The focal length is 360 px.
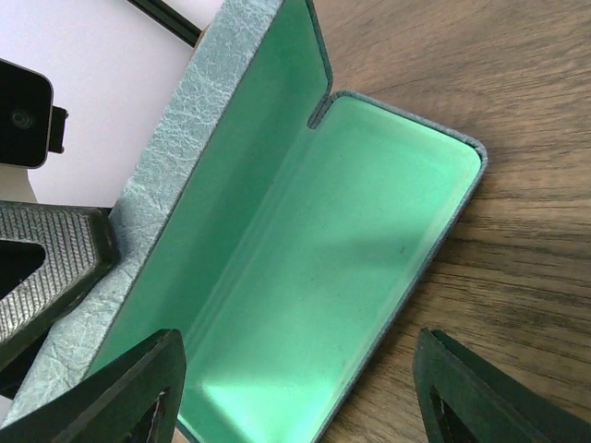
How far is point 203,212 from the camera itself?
0.118m

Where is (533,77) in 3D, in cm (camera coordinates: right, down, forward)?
(9.1, -5.4, 13.5)

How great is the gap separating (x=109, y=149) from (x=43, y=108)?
558mm

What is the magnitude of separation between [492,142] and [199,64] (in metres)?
0.110

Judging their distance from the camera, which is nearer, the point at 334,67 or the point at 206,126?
the point at 206,126

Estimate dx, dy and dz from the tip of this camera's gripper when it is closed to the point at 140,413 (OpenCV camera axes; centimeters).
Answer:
(-3.2, 0.4, -2.4)

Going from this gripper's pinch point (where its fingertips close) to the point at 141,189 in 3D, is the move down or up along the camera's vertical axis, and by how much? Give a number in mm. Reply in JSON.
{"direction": "up", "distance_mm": 43}

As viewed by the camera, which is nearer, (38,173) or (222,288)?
(222,288)

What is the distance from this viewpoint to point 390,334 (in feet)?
0.458

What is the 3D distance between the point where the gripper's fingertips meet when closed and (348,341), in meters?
0.051

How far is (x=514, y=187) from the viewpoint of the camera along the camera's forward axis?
0.409ft

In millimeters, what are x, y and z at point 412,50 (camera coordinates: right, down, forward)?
(65, -93, 195)

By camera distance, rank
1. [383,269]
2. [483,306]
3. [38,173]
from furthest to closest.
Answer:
1. [38,173]
2. [383,269]
3. [483,306]

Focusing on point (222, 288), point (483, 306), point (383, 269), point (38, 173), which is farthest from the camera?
point (38, 173)

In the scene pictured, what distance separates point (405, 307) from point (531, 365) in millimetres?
45

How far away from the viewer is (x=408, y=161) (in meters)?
0.143

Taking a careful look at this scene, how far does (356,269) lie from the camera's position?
0.145 m

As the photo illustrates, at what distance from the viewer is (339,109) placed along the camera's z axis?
0.160 metres

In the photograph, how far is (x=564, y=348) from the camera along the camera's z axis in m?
0.098

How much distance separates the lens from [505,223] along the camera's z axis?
0.401ft

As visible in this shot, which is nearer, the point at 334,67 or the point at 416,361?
the point at 416,361

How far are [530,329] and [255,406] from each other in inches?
4.42

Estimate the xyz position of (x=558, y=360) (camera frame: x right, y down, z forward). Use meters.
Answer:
(0.072, 0.038, 0.097)

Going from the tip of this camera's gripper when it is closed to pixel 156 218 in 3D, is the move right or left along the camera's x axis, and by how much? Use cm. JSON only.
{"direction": "left", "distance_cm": 3.6}

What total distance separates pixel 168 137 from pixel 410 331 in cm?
10.6

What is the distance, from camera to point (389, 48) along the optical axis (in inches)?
8.35

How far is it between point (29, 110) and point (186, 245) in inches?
4.17
